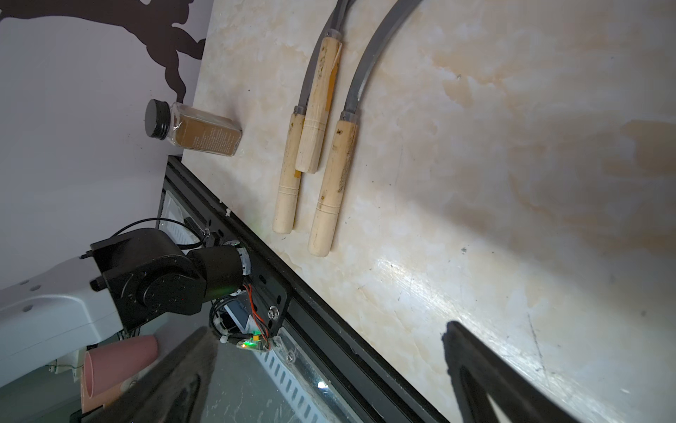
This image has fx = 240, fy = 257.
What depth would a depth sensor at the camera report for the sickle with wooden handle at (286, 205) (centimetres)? 27.1 centimeters
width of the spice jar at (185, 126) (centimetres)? 4.9 centimeters
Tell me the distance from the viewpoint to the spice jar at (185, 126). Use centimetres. 28.4 centimeters
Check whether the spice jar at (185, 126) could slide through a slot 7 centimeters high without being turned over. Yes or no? no
